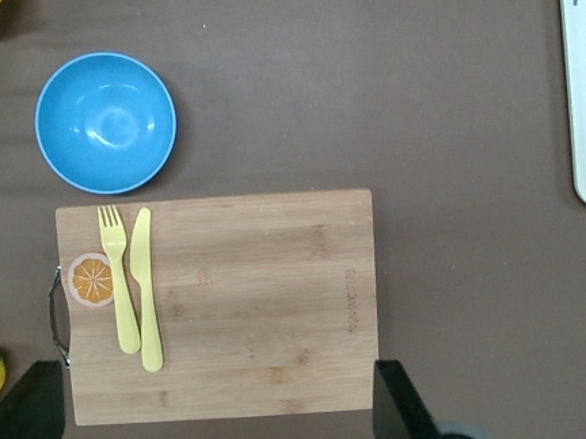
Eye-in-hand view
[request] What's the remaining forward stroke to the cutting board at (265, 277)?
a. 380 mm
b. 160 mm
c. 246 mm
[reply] a
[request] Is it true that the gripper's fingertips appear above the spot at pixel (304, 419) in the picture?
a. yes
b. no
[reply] a
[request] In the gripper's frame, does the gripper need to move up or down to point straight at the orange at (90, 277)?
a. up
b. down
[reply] b
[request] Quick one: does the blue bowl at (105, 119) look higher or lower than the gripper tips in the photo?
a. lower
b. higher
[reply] b
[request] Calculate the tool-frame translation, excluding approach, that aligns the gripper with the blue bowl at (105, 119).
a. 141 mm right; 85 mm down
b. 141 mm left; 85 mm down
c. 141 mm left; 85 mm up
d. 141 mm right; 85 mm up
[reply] c
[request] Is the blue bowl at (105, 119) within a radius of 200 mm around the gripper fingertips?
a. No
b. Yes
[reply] a
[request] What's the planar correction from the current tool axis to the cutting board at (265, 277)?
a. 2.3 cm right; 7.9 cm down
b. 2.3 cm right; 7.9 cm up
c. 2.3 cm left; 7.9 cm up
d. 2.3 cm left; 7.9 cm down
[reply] a
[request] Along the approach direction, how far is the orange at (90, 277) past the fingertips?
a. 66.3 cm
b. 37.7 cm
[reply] b
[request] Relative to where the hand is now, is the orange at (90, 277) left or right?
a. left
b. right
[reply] a
